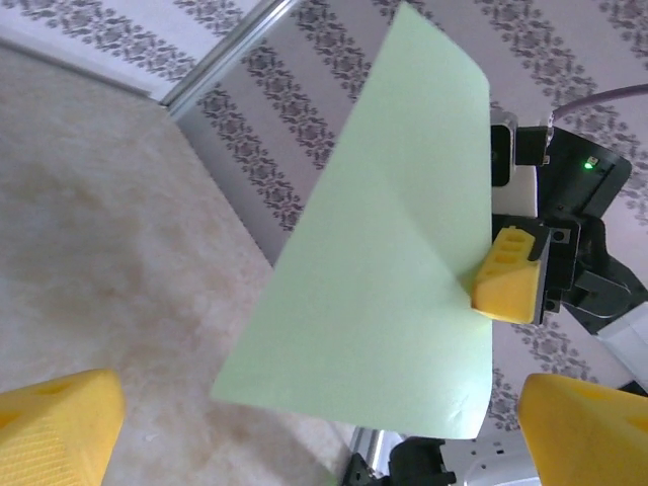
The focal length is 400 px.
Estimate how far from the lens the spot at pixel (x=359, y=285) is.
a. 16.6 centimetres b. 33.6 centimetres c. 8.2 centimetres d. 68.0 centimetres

a.

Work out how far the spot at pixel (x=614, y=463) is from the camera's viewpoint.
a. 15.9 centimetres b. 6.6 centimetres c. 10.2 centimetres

b.

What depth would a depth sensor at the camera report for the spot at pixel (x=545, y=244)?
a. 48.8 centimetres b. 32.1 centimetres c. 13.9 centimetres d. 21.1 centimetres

d.

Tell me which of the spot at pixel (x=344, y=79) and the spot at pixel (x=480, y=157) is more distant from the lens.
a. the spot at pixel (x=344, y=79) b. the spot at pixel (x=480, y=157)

a.

